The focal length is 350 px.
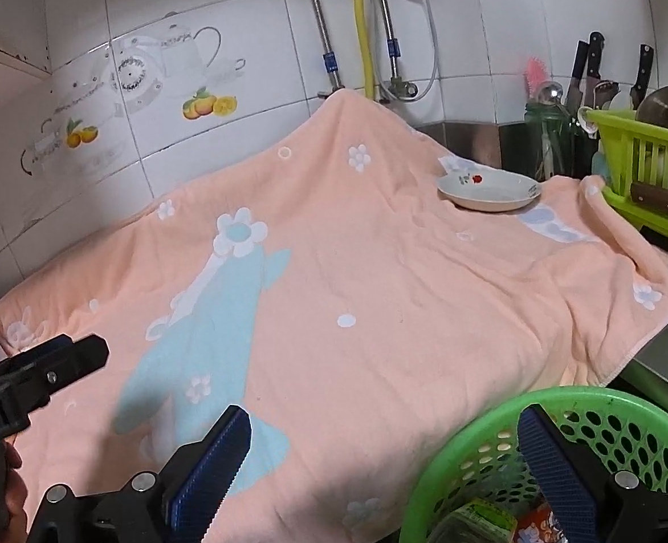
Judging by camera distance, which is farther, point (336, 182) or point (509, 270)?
point (336, 182)

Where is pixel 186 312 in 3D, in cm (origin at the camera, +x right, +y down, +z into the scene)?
(-21.4, 5.3, 47.2)

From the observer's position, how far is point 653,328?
8.98 inches

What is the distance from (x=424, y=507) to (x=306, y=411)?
0.122 m

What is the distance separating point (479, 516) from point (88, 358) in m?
0.277

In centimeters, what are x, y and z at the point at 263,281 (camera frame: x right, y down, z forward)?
(-9.9, 1.3, 48.8)

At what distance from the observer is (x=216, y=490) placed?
0.080 m

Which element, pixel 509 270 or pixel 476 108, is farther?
pixel 476 108

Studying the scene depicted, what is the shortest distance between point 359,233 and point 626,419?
0.435 m

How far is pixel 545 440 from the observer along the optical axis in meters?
0.078

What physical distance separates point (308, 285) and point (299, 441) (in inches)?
8.99

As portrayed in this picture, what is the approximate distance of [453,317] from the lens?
321mm

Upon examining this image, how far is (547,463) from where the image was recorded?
74 mm

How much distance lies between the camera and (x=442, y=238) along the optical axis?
448mm

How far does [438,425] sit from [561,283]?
0.207 metres

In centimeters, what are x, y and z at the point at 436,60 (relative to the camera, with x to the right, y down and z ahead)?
(21.4, -49.3, 67.5)

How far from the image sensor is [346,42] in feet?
1.943

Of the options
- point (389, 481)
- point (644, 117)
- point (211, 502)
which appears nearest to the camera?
point (211, 502)

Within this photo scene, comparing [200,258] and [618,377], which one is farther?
[200,258]

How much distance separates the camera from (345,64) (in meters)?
0.613

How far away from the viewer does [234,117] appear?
0.587 meters

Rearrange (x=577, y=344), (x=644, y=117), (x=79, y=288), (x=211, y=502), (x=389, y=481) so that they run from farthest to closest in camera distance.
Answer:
(x=79, y=288), (x=644, y=117), (x=577, y=344), (x=389, y=481), (x=211, y=502)

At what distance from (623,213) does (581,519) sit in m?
0.473
